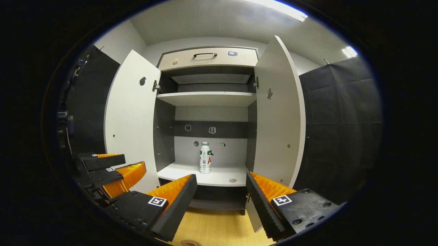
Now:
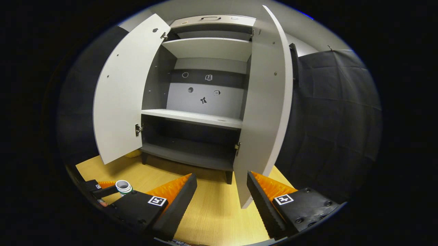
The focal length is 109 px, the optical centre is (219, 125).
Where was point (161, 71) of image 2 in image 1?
[162, 126]
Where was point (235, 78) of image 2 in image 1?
[238, 127]
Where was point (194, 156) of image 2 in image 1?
[211, 203]
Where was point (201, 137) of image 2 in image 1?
hidden
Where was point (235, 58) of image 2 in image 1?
[237, 104]
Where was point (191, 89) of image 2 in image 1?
[196, 142]
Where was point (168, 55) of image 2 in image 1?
[166, 105]
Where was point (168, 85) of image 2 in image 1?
[172, 139]
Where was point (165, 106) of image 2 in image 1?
[173, 160]
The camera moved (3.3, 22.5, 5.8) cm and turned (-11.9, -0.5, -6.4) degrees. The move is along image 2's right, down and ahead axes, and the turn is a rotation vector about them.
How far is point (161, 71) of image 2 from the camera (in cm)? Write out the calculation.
Same point in image 1: (162, 126)
Lens distortion: too large to triangulate
Estimated depth ≈ 49.3 cm
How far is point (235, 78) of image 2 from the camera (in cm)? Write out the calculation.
Same point in image 1: (238, 127)
Lens distortion: too large to triangulate
Estimated depth ≈ 61.4 cm
